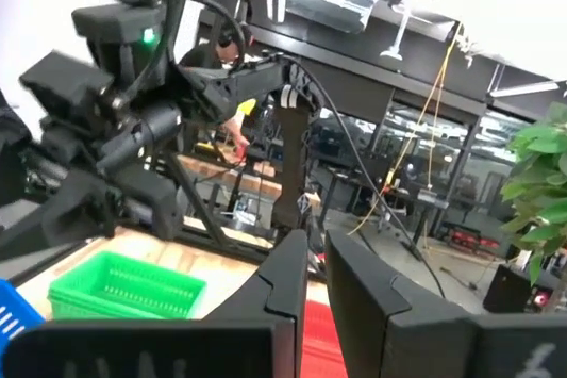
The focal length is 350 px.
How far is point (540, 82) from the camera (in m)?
3.405
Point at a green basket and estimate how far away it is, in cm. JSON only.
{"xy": [116, 288], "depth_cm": 47.3}
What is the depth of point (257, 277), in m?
0.074
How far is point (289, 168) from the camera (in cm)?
67.0
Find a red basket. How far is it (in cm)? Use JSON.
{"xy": [319, 329], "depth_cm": 51.6}
